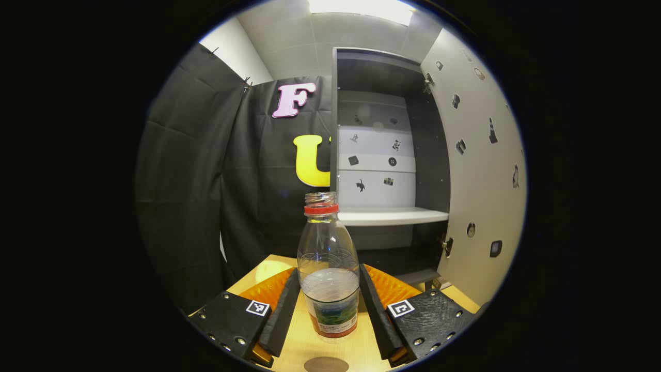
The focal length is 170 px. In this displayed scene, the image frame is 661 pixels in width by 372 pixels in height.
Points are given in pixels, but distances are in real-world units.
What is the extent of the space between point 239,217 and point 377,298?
1004 millimetres

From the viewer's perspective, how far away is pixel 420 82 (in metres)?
0.497

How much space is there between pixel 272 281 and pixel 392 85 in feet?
3.027

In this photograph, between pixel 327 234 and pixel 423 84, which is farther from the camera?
pixel 423 84

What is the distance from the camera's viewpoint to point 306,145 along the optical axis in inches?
34.96

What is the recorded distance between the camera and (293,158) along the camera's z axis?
2.914 feet

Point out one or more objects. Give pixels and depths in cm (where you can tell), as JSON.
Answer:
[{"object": "dark round coaster", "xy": [325, 365]}, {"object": "white shelf", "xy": [393, 216], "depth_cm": 41.9}, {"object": "wooden table", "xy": [299, 341]}, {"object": "clear plastic bottle", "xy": [329, 268]}, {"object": "cabinet", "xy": [385, 154], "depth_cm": 70.6}]

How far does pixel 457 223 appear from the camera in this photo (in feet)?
1.148

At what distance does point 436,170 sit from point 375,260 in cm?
44.9

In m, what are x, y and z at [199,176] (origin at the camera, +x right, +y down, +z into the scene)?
(-0.799, -0.082, 0.794)

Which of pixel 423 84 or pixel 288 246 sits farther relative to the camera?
pixel 288 246

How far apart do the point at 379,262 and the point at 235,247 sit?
2.959ft

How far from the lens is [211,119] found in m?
0.853

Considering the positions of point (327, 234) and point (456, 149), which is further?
point (456, 149)

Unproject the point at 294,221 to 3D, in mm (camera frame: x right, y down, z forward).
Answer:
(-186, 213, 882)

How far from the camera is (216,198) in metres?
0.905

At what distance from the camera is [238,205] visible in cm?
90.4

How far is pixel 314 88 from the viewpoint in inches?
38.48
